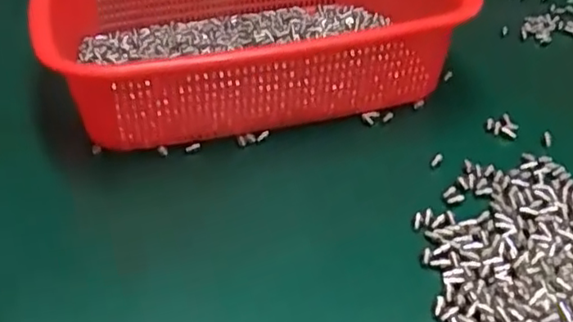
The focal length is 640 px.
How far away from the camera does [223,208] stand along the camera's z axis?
1.476 ft

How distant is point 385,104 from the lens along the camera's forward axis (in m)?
0.436

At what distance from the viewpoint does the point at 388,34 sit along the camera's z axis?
381 mm

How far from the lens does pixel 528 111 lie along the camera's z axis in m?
0.437

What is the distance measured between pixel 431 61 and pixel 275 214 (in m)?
0.146

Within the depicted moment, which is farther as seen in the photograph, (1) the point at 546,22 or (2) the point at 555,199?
(1) the point at 546,22

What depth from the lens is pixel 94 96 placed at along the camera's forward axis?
0.364 metres

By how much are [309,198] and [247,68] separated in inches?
4.51

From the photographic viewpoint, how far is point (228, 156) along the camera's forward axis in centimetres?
41.9

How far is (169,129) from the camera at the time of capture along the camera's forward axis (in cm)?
39.9

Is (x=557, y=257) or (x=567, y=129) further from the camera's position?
(x=567, y=129)

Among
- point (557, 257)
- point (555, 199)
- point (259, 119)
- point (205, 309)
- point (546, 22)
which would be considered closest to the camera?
point (557, 257)

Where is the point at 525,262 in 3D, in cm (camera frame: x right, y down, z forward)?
(11.6, 4.9, 32.2)

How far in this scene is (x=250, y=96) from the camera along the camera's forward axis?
1.285 feet

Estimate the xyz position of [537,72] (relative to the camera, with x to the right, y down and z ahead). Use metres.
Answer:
(0.184, -0.065, 0.487)

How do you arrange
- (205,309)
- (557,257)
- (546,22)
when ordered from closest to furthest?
1. (557,257)
2. (205,309)
3. (546,22)

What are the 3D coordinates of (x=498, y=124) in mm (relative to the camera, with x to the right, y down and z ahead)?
(135, -24, 423)

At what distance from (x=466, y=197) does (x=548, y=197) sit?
0.043 meters

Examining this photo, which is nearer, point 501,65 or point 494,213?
point 494,213

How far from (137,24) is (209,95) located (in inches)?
7.41

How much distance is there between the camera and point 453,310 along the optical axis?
30.1 centimetres

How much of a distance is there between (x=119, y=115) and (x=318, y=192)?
145mm
